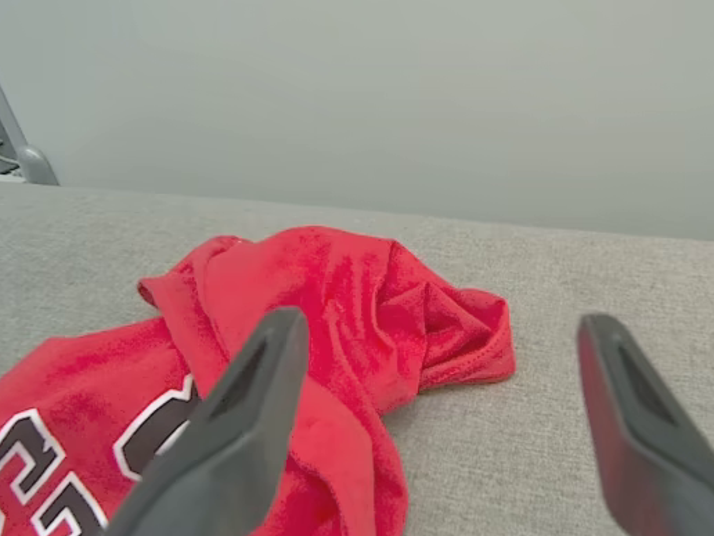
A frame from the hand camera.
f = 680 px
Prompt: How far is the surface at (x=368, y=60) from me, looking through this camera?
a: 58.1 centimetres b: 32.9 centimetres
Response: a: 58.1 centimetres

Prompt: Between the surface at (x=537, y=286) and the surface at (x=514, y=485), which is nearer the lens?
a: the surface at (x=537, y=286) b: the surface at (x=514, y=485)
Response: b: the surface at (x=514, y=485)

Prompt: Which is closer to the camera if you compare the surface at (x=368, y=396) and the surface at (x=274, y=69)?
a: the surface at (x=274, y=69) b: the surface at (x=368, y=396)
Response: b: the surface at (x=368, y=396)

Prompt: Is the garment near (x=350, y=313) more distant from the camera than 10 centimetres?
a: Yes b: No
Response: a: Yes

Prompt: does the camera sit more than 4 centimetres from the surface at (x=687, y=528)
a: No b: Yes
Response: b: Yes

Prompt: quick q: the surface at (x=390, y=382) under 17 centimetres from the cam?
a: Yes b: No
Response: b: No

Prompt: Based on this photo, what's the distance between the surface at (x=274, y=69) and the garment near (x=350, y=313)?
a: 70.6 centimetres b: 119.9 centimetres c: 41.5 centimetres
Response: c: 41.5 centimetres

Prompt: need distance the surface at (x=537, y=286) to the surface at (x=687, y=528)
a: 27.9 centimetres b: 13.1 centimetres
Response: a: 27.9 centimetres

